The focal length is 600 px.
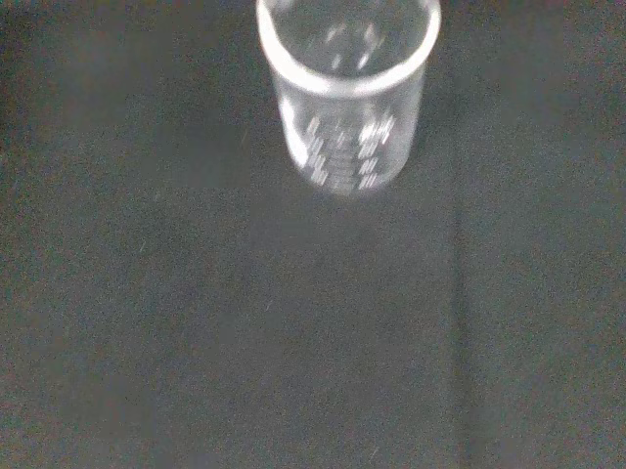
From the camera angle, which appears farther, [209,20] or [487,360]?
[209,20]

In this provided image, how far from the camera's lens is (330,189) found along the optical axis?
241 mm

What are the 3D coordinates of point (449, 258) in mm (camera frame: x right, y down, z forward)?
(52, 9, 231)

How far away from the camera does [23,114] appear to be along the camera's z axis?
268mm

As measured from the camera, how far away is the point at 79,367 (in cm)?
22.4

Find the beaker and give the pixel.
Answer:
[345, 95]

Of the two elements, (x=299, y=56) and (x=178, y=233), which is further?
(x=178, y=233)

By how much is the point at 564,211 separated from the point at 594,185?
17mm

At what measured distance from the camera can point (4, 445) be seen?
215mm

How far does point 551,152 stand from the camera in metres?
0.245

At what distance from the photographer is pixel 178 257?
23.8cm

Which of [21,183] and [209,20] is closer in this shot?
[21,183]

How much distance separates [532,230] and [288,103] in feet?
0.356

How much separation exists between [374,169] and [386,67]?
0.121ft

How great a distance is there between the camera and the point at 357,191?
23.8 centimetres

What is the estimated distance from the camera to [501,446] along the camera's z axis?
0.205 meters

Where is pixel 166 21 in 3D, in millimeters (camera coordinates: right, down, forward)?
(-70, -101, 283)

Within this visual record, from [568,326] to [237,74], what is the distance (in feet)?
0.567
